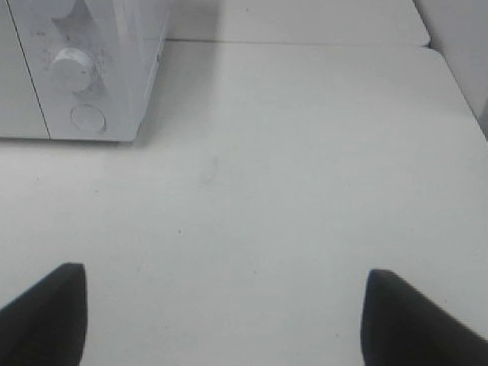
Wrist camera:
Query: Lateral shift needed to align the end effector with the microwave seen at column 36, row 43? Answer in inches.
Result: 7 inches left or so.
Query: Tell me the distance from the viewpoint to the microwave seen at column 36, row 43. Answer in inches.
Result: Estimated at 18 inches.
